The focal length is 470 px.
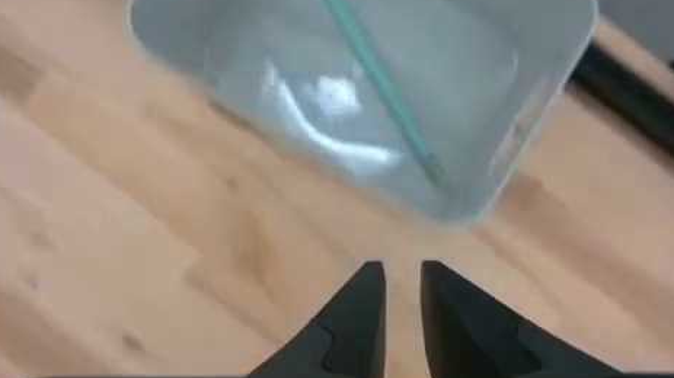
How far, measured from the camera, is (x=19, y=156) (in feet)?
1.00

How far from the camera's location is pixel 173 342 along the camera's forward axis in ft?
0.98

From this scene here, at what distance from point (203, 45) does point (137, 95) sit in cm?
5.2

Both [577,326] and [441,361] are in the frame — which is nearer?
[441,361]

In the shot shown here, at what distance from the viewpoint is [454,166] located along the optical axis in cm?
29.2

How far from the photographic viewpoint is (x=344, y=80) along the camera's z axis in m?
0.30

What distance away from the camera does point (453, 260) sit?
29.1 centimetres

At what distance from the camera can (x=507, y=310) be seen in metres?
0.07

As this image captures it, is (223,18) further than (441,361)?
Yes

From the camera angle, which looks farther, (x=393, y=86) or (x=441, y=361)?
(x=393, y=86)

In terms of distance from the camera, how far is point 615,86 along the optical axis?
0.912ft

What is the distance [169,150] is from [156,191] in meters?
0.03

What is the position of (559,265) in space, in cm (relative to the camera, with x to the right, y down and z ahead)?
(13.9, 4.8, 28.8)

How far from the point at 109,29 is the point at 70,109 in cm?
5.6

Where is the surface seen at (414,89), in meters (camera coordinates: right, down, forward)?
(0.049, -0.062, 0.294)

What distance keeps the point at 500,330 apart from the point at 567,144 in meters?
0.26

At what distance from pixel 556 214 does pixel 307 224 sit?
0.16 m

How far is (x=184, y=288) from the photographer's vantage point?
29.8 cm

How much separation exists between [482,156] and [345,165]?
0.281 feet

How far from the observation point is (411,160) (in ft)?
0.96

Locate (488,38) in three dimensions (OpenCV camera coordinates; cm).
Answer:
(9.5, -9.4, 29.3)
